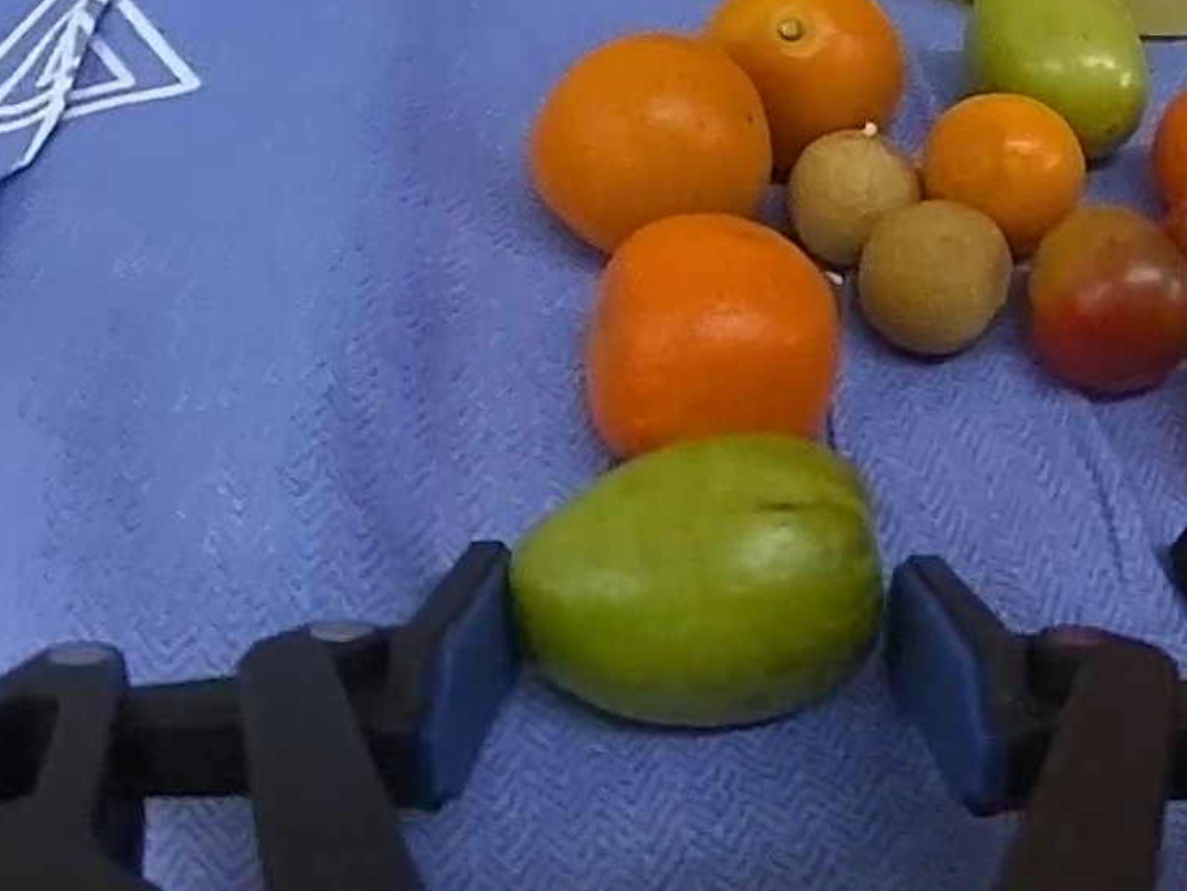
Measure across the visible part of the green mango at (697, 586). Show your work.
Actual size ≈ 3.6 cm
Opposite edges: (668, 445), (727, 727)
Apparent size = sqrt((727 - 668)^2 + (727 - 445)^2) = 288 px
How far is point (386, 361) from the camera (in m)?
0.19
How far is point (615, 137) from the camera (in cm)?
20.3
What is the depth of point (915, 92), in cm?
26.1
